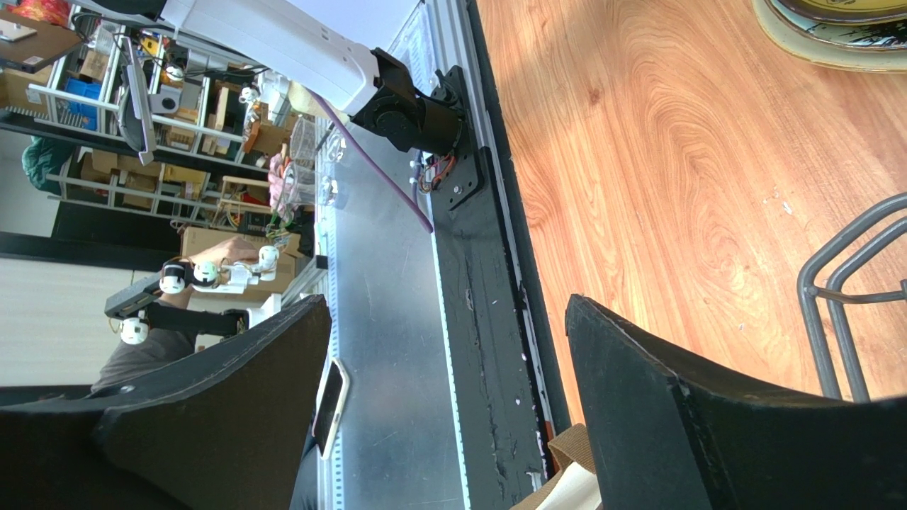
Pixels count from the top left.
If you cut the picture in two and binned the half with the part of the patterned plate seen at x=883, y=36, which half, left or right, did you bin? Right.
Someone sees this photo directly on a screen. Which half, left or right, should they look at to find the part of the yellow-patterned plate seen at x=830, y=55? Right.
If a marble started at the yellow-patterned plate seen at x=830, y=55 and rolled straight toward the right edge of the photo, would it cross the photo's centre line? No.
